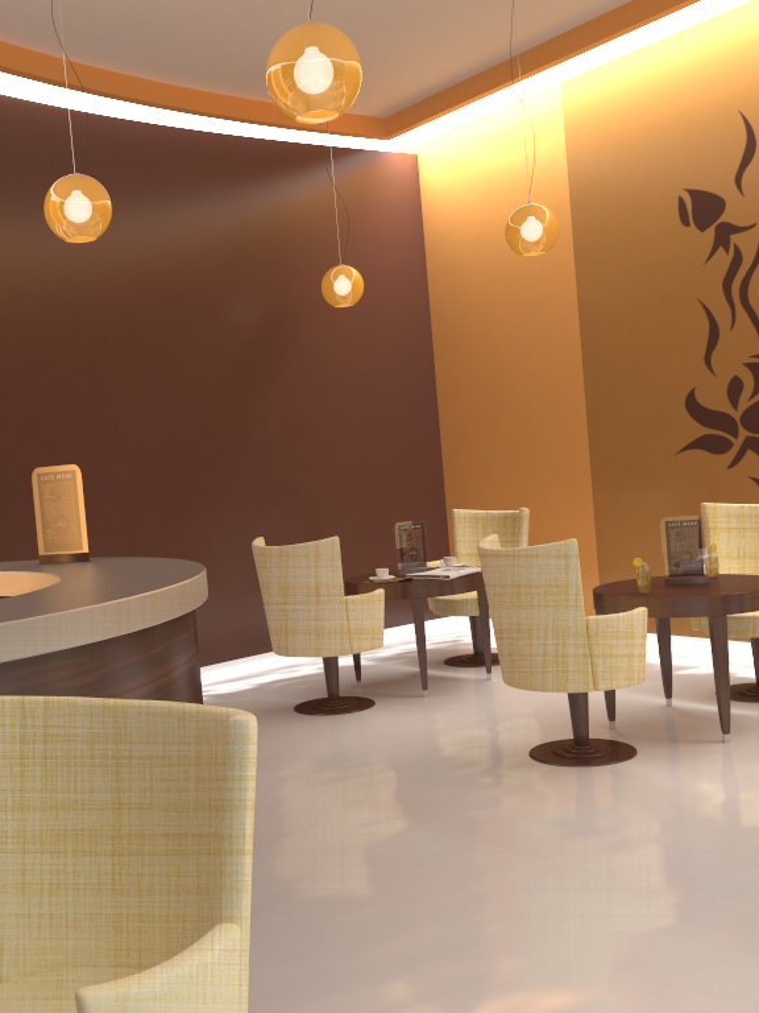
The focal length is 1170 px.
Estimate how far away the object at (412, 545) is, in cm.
731.9
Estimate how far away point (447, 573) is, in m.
7.042
